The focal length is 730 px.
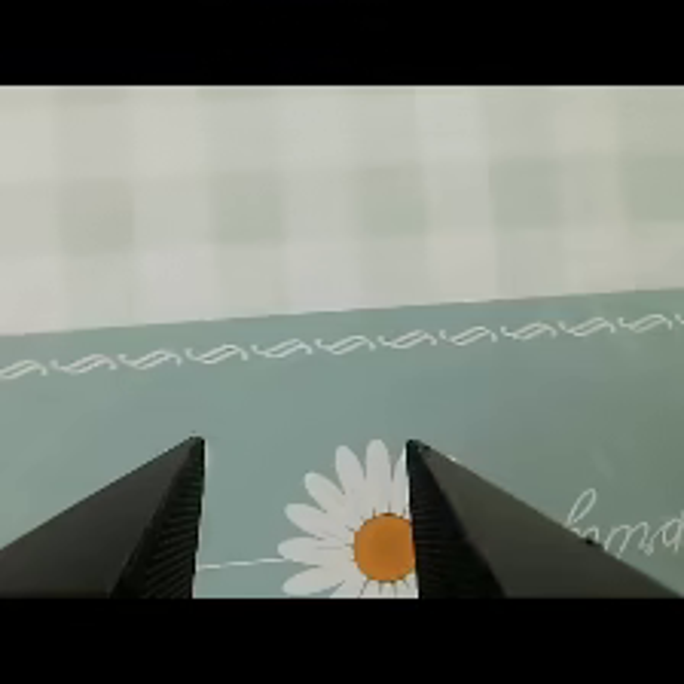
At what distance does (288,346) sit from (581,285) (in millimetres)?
168

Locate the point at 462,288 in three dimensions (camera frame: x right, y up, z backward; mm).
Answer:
(79, 36, -404)

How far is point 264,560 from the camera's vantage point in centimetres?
39.0

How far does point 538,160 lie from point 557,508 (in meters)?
0.20

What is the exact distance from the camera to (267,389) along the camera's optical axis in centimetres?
39.2

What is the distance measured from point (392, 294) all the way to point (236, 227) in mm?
91

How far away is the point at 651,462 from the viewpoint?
41.6 centimetres

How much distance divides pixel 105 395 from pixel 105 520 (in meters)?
0.31

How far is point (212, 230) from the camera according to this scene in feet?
1.27

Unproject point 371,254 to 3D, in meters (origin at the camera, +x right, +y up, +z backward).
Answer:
(0.028, 0.054, -0.399)

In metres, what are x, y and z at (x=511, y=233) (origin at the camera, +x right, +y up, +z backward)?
(0.107, 0.067, -0.407)

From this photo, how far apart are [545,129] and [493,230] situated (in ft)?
0.21

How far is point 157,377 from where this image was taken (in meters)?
0.39

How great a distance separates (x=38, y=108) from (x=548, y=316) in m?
0.29

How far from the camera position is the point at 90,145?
38.1cm

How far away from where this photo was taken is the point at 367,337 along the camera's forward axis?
39.8 centimetres

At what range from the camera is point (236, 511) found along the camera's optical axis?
38.9 centimetres

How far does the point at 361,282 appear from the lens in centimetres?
39.8
